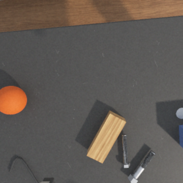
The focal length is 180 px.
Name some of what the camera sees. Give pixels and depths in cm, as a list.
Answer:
- ball [10,100]: 25.5 cm
- coin [181,113]: 28.1 cm
- block [106,137]: 27.6 cm
- bolt [125,152]: 28.9 cm

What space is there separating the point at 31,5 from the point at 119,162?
0.97 m

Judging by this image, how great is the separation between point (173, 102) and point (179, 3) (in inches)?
34.77

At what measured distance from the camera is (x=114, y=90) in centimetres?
28.5

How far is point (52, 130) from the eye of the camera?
301 millimetres

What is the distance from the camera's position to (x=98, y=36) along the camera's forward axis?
0.28 meters

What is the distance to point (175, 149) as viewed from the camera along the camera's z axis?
0.29 meters

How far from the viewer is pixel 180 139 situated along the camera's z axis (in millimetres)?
287

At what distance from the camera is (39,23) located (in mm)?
990

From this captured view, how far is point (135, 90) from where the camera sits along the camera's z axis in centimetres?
28.3

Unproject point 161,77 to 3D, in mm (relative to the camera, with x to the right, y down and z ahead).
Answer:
(114, -22, 277)

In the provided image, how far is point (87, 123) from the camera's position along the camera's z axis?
0.30 m

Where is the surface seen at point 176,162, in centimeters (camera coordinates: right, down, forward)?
(14.6, 12.3, 29.6)
